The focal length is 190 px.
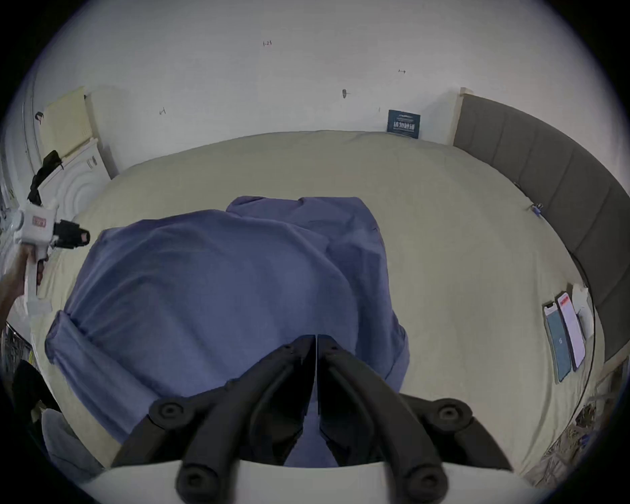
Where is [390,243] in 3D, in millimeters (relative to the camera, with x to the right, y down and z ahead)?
(102, -11, 244)

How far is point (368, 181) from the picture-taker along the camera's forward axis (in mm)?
361

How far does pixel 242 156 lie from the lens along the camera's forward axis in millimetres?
520

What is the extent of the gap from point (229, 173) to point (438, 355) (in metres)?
0.534

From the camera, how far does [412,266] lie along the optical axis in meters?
0.218

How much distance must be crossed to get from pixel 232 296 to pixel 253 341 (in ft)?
0.165

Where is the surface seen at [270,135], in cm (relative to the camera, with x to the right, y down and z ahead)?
(-20.0, -52.0, 73.3)

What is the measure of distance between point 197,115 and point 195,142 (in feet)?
0.516

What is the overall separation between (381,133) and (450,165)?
40.9cm

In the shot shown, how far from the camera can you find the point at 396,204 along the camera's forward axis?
30.6cm

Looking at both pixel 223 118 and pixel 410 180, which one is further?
pixel 223 118

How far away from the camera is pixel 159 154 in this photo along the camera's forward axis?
0.801m

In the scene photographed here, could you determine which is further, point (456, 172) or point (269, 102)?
point (269, 102)

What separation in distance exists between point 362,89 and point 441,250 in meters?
0.849

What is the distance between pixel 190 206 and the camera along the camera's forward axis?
1.073 feet

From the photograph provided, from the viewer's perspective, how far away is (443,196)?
1.070 feet

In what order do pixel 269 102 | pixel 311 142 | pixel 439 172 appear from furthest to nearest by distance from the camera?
pixel 269 102 > pixel 311 142 > pixel 439 172

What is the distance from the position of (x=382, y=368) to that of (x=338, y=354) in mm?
86

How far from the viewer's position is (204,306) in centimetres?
17.0

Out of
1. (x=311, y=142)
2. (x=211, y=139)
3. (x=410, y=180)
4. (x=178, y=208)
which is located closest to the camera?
(x=178, y=208)

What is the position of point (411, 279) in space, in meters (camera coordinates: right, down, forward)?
(0.114, 0.033, 0.206)

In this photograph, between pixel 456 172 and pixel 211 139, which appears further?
pixel 211 139

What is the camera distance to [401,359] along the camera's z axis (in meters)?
0.142
